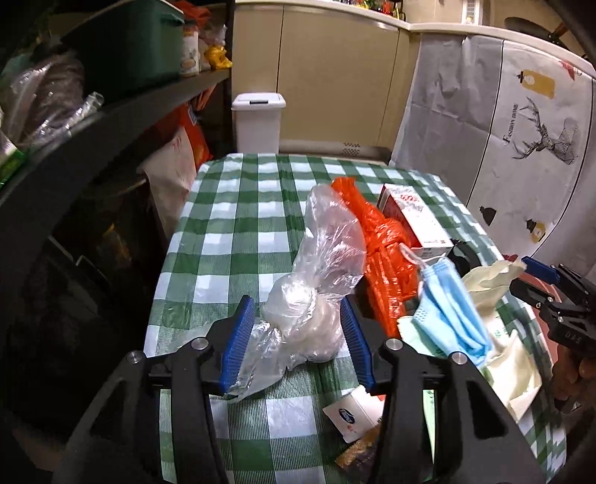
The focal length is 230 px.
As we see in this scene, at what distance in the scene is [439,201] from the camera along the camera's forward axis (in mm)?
351

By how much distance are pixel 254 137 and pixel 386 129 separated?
724 millimetres

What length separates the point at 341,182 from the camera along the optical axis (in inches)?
7.24

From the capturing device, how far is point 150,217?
0.396m

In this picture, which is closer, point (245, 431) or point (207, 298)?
point (245, 431)

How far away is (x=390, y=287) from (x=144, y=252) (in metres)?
0.461

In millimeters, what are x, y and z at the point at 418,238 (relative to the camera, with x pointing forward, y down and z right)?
(219, -5, 127)

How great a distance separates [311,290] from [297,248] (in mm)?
105

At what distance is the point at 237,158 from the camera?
385 millimetres

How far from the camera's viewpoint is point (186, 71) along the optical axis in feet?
1.153

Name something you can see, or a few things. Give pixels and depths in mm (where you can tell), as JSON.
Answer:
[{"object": "blue face mask", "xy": [447, 309], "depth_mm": 137}, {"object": "orange net bag", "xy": [376, 238]}, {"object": "clear plastic bag", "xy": [320, 290]}, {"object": "green checked table", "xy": [238, 238], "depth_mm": 245}]

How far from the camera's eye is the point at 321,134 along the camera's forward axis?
1.066 meters

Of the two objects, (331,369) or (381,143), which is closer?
(331,369)

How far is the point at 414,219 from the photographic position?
0.240 metres

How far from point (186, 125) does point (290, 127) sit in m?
0.607

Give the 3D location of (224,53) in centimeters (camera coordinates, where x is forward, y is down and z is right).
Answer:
(65.0, -76.4, -30.0)

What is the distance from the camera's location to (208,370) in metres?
0.063

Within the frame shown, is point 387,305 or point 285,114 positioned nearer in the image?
point 387,305
